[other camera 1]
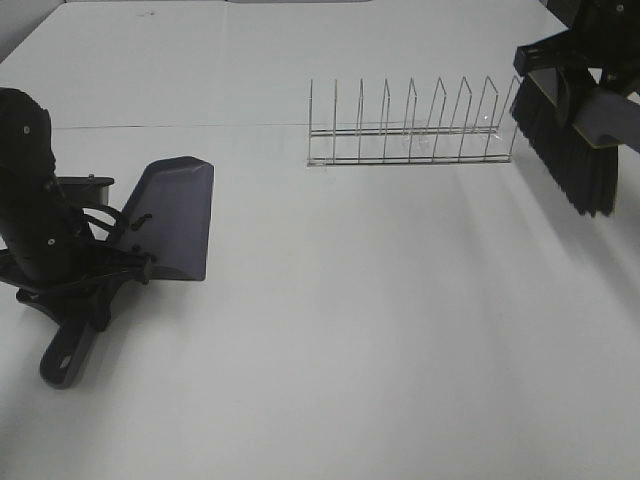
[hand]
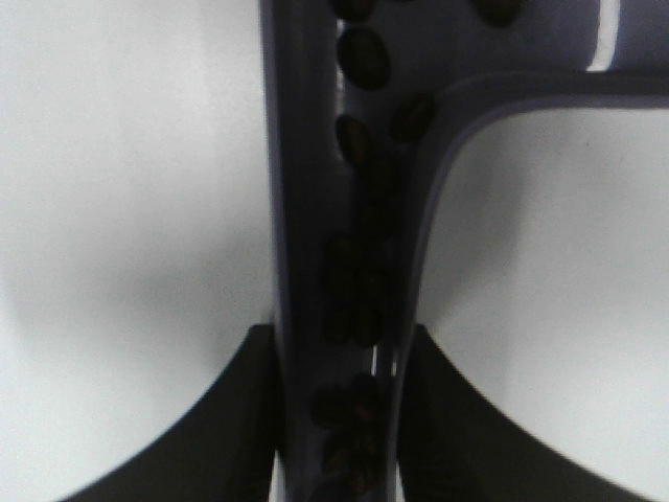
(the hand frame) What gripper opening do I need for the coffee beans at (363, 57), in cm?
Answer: 1.1 centimeters
